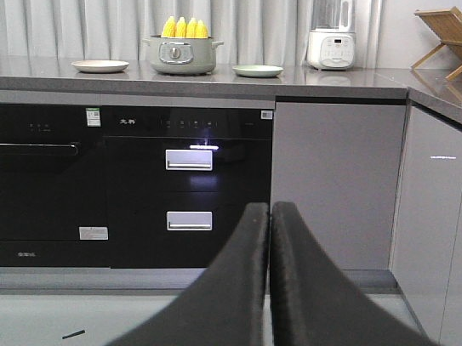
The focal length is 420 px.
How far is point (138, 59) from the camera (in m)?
2.023
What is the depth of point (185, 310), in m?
0.066
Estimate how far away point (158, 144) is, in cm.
147.4
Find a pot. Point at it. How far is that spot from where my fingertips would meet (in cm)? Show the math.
Where the fingertips would meet: at (271, 233), depth ≈ 12.0 cm
Pot: at (176, 56), depth ≈ 148.6 cm
Ahead = object depth - fingertip depth = 148.6 - 12.0 = 136.6 cm
Right of the fingertips ≈ -33.3 cm
Down from the fingertips ≈ -28.5 cm
Distance = √(ahead² + right² + down²) = √(136.6² + (-33.3)² + (-28.5)²) = 143.5 cm
